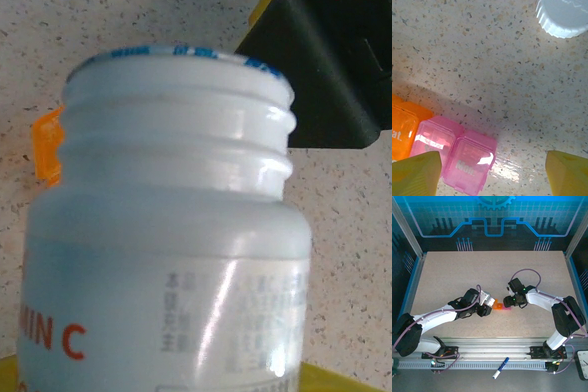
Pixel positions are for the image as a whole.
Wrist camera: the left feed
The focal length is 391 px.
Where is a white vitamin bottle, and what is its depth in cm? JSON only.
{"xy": [159, 287], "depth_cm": 4.8}
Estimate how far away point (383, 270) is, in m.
0.23
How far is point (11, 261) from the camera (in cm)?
17.2
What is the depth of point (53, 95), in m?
0.20
